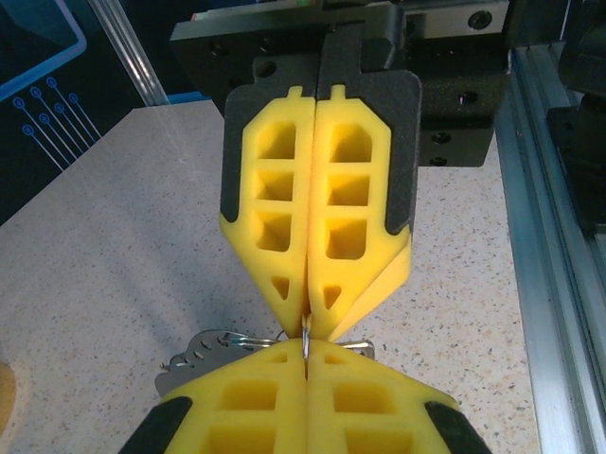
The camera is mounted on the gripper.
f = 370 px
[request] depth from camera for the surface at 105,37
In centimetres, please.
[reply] 72.9 centimetres
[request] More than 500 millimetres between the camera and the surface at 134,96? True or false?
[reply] True
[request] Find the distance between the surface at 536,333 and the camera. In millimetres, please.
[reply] 268 millimetres
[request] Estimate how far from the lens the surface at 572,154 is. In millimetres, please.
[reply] 365 millimetres
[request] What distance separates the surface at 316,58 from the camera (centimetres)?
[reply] 9.9 centimetres
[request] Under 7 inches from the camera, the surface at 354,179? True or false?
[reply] True
